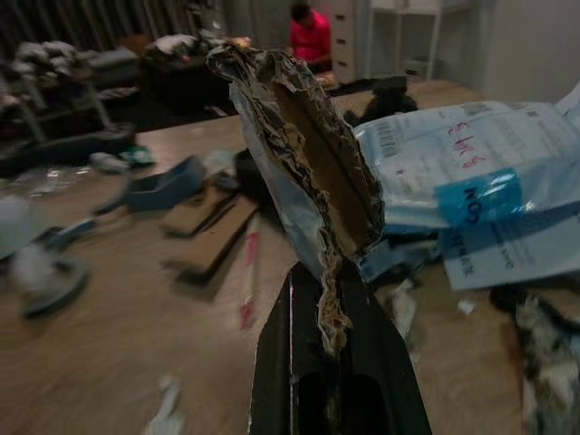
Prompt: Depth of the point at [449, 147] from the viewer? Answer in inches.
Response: It's 12.2 in away.

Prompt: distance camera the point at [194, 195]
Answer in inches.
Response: It's roughly 16.4 in from the lens.

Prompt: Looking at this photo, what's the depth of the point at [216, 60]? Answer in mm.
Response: Close to 99 mm.

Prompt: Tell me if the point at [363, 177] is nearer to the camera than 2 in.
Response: nope

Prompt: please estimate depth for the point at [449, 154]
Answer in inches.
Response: Looks like 12.1 in.

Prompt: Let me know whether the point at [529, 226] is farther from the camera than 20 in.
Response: nope

